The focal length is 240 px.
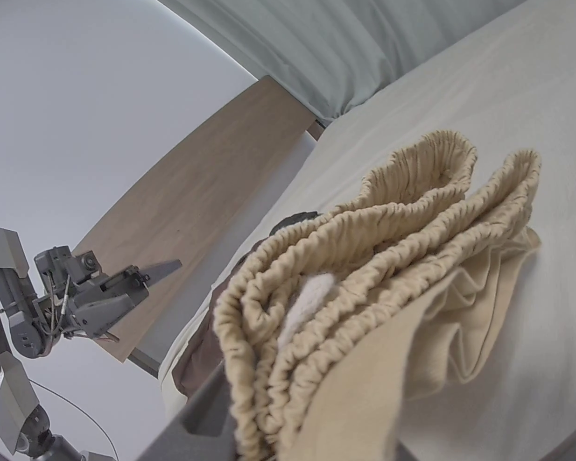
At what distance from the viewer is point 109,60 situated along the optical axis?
86.0 centimetres

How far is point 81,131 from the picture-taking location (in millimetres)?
778

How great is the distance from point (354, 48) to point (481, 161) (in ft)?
3.199

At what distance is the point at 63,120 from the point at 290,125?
3.648 feet

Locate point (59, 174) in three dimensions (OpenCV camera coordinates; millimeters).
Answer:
(-922, -215, 719)

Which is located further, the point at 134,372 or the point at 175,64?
the point at 175,64

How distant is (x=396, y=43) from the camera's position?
2.744 feet

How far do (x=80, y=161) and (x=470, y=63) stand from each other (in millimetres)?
1399

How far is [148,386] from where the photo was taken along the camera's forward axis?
2.354 feet

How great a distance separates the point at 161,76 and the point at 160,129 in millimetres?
327

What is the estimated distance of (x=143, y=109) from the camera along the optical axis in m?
0.932

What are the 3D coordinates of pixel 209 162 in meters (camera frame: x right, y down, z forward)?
(-0.339, -0.293, 0.985)

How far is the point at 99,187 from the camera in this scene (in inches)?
31.44

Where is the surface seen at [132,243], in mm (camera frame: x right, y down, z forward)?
(-568, 51, 783)

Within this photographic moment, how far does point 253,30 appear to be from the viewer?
1033 millimetres

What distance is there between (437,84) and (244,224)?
2.840 feet

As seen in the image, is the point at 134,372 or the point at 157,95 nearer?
the point at 134,372

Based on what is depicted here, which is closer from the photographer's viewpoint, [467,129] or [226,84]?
[467,129]

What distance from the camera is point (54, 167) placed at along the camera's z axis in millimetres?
708

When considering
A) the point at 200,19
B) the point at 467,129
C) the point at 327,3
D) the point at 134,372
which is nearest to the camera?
the point at 467,129

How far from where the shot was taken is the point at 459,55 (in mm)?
574

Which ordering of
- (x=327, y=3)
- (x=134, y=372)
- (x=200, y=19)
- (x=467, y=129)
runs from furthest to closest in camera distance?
(x=200, y=19) > (x=327, y=3) > (x=134, y=372) > (x=467, y=129)

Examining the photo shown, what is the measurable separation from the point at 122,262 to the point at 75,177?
16.60 inches
